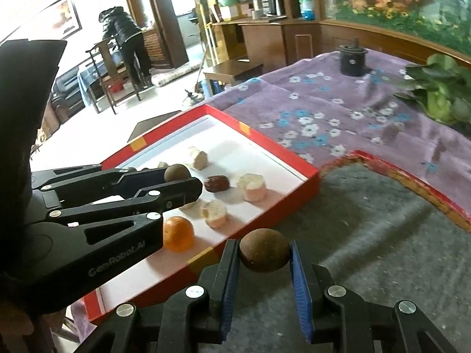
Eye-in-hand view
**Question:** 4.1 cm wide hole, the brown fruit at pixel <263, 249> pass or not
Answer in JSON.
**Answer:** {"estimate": true}

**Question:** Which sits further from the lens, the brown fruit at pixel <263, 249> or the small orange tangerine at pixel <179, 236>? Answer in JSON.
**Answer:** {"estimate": "small orange tangerine"}

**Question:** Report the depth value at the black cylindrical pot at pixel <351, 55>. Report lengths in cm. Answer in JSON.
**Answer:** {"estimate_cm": 41.7}

